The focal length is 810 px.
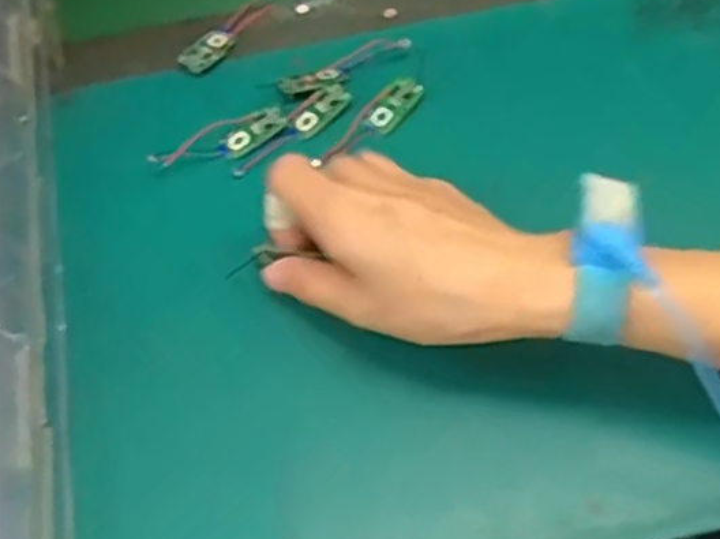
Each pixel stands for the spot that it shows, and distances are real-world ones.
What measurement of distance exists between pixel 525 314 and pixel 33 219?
0.763 ft

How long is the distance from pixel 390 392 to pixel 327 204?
0.092 meters

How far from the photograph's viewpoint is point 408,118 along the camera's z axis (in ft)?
1.421

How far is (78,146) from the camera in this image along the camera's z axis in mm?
431

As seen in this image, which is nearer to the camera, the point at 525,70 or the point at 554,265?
the point at 554,265

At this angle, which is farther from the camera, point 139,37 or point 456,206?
point 139,37

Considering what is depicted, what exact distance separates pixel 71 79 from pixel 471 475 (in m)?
0.311

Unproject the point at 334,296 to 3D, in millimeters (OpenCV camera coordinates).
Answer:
(-10, 11, 337)

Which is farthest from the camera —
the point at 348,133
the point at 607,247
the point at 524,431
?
the point at 348,133

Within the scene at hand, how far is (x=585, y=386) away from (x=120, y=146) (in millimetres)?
266

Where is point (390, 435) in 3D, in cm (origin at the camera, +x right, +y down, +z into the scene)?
(1.3, 7.1, 34.7)

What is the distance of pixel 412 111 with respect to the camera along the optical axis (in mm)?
433

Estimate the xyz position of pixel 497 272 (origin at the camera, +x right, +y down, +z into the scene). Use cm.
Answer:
(5.1, 0.1, 29.9)

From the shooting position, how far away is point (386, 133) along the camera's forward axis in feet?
1.411

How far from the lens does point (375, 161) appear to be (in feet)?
1.189

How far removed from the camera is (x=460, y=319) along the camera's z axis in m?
0.304

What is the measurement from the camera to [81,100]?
1.472ft

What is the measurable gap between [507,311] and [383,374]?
3.37 inches

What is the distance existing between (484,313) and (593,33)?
0.755 feet

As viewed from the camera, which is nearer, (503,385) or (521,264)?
(521,264)

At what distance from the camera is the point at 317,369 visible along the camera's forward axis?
1.193 ft

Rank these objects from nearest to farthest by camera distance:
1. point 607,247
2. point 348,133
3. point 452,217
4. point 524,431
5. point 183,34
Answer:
point 607,247, point 452,217, point 524,431, point 348,133, point 183,34

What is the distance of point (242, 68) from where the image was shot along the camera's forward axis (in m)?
0.456
